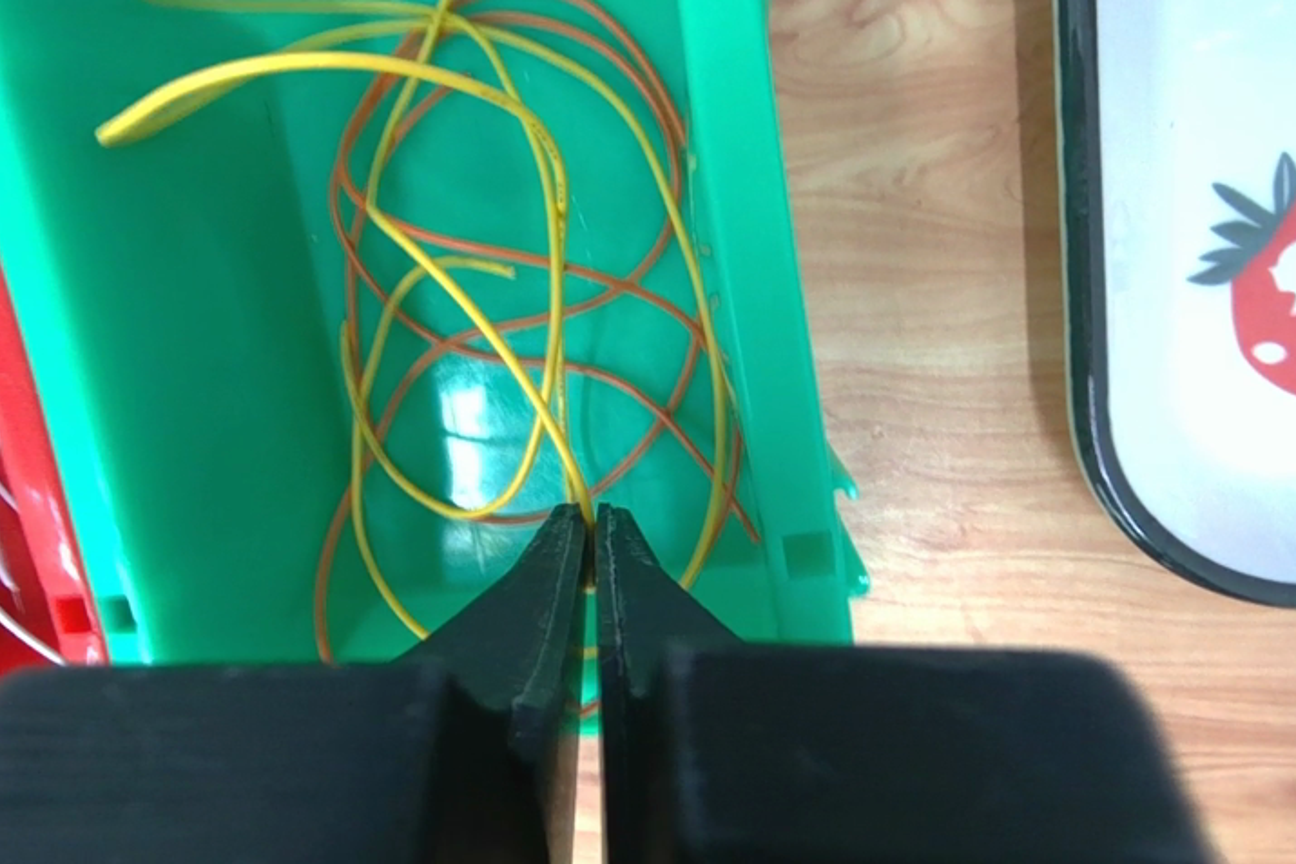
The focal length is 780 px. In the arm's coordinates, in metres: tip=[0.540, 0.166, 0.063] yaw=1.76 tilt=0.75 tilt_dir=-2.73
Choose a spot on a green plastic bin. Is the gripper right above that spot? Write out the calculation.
Green plastic bin: at (171, 254)
Where the gripper would land: (619, 478)
Offset right in the image: about -0.074 m
Offset up in the image: about 0.051 m
Image right, in the arm's axes = (cos(yaw), sin(yaw)) = (cos(1.76), sin(1.76)) = (-0.188, 0.982)
Image up, in the arm's axes = (-sin(yaw), cos(yaw)) = (-0.982, -0.188)
Move = offset right * image right + offset up * image up = -0.074 * (-0.188, 0.982) + 0.051 * (-0.982, -0.188) = (-0.036, -0.082) m
Goal = tip + move = (0.540, 0.166) + (-0.036, -0.082) = (0.504, 0.084) m
Distance to move = sqrt((-0.036)^2 + (-0.082)^2) = 0.090 m
Lined up (within 0.02 m)? 0.090 >= 0.02, so no
